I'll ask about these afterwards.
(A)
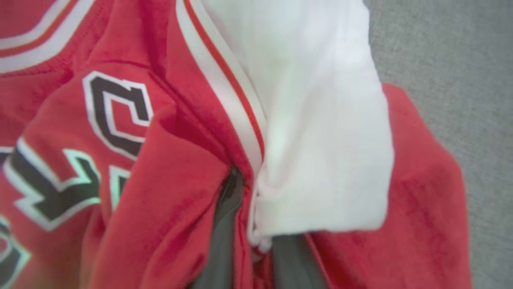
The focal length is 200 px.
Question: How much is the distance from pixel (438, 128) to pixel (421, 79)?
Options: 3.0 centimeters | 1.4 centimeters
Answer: 3.0 centimeters

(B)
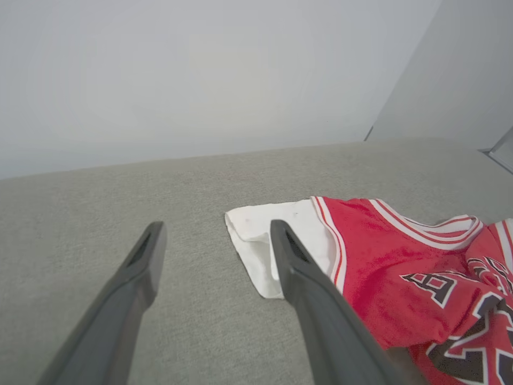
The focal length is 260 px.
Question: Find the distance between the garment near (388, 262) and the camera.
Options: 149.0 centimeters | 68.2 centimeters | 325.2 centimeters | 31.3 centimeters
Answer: 31.3 centimeters

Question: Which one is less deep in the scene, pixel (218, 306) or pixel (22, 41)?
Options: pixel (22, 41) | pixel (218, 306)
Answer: pixel (218, 306)

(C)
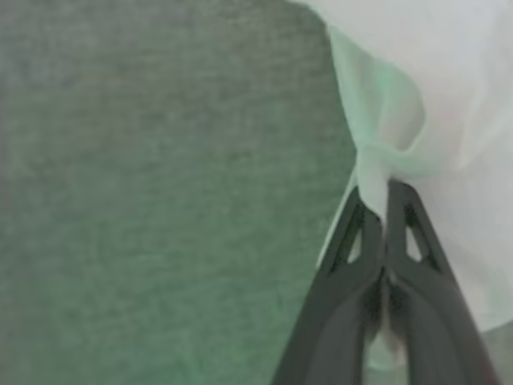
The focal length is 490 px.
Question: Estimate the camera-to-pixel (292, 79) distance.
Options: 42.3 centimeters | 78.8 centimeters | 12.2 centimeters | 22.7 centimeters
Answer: 12.2 centimeters

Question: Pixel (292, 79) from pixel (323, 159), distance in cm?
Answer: 2.1 centimeters

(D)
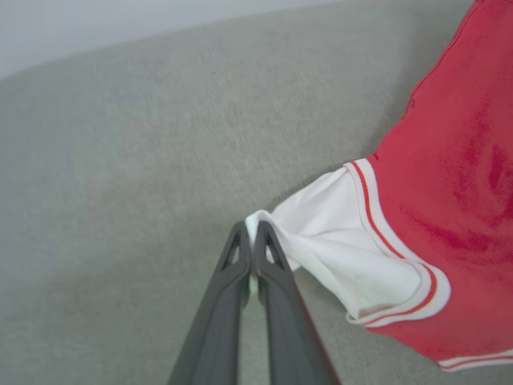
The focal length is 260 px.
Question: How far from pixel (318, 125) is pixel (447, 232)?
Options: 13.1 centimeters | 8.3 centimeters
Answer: 13.1 centimeters

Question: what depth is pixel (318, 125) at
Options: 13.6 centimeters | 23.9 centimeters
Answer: 23.9 centimeters

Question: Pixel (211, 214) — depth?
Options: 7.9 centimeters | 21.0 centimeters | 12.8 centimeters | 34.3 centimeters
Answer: 21.0 centimeters

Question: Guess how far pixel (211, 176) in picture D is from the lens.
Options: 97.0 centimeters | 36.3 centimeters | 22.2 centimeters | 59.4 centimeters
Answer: 22.2 centimeters

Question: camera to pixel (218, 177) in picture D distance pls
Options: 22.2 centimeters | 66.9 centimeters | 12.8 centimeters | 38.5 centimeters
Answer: 22.2 centimeters

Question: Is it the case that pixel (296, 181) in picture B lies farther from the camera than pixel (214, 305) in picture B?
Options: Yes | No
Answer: Yes

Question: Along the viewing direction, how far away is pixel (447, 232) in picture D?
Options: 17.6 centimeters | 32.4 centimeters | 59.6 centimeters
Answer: 17.6 centimeters

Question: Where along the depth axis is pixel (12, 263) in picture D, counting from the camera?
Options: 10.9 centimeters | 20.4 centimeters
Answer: 20.4 centimeters

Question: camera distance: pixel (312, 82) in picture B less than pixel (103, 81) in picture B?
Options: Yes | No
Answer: No

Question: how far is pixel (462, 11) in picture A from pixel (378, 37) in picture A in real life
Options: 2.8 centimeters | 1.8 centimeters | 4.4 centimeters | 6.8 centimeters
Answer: 6.8 centimeters

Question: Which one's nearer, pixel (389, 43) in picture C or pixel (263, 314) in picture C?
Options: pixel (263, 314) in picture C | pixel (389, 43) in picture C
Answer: pixel (389, 43) in picture C

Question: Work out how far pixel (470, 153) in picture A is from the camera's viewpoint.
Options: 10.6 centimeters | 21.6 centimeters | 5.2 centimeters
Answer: 10.6 centimeters

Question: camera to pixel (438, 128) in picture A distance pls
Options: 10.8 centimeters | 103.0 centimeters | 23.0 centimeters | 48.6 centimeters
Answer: 10.8 centimeters

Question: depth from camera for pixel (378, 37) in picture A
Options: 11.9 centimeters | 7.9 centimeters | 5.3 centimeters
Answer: 11.9 centimeters

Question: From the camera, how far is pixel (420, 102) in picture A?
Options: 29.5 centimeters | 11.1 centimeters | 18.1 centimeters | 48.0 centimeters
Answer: 11.1 centimeters

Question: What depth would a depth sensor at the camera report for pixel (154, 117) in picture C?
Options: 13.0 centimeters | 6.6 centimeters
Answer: 13.0 centimeters

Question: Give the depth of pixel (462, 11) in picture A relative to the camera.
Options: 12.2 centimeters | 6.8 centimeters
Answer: 12.2 centimeters

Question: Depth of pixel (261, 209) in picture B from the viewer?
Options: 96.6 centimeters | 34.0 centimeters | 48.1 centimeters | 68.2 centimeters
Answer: 34.0 centimeters

